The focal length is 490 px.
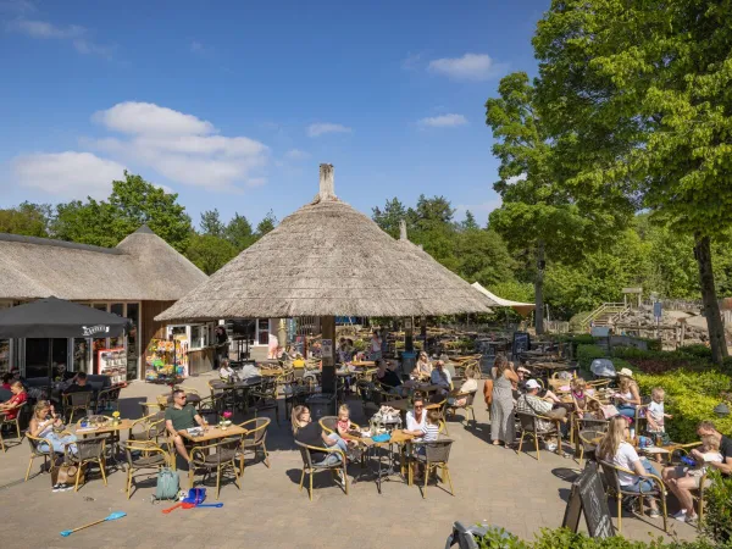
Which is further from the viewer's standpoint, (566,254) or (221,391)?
(566,254)

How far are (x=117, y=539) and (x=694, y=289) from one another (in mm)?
49577

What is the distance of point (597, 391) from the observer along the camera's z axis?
12031 mm

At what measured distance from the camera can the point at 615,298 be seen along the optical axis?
41156mm

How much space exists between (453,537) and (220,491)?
4780 millimetres

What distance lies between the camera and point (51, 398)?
39.8 ft

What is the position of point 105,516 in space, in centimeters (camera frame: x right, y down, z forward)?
(-361, 336, 685)

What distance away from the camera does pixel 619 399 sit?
1020 centimetres

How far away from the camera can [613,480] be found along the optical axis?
22.0 ft

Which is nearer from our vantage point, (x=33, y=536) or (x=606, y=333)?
(x=33, y=536)

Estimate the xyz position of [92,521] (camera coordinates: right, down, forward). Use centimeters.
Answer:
(-370, 334, 668)

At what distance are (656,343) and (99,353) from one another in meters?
20.5

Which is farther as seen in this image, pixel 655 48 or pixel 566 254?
pixel 566 254

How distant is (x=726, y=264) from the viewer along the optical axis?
41.4 metres

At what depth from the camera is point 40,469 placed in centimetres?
887

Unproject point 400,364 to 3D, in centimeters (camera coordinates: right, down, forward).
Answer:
(126, 325, 1792)

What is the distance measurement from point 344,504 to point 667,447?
5363 mm

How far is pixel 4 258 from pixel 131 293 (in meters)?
3.94

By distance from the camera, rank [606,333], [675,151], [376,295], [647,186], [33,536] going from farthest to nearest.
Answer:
[606,333] → [647,186] → [675,151] → [376,295] → [33,536]

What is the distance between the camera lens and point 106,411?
516 inches

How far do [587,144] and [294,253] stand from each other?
917 centimetres

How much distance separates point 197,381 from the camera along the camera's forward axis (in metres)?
18.3

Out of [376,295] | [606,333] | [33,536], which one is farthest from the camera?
[606,333]
